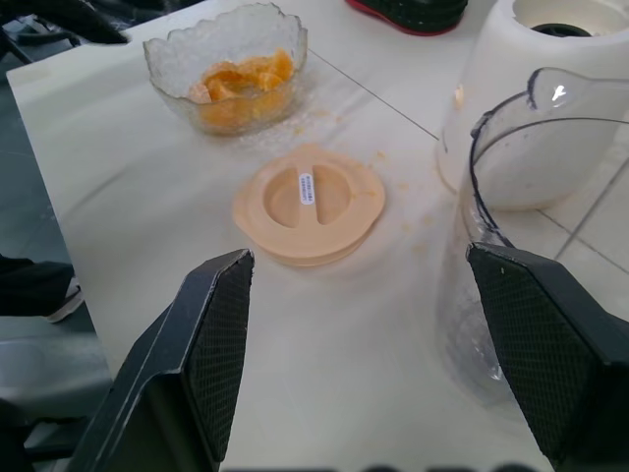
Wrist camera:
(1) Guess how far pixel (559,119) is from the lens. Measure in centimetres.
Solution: 19.1 centimetres
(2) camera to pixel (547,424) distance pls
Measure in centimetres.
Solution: 6.9 centimetres
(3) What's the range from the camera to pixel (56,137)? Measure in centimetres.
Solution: 47.5 centimetres
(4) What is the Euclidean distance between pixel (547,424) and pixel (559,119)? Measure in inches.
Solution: 6.8 inches
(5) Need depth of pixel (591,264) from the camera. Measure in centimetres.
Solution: 31.3 centimetres
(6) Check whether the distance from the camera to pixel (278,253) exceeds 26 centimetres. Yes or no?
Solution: yes
